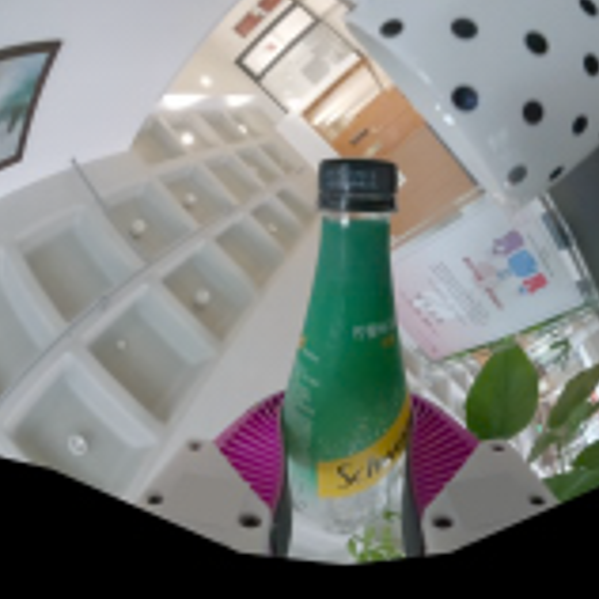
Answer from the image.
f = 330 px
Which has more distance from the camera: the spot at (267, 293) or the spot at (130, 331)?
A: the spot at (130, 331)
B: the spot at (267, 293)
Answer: B
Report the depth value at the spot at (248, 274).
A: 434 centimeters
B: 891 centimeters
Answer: A
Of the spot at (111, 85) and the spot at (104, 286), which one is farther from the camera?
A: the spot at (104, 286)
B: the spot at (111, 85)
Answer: A
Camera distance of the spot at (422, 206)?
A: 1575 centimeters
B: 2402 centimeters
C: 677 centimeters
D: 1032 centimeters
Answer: C
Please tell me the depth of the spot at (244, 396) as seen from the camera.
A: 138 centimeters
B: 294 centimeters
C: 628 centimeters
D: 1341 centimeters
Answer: B
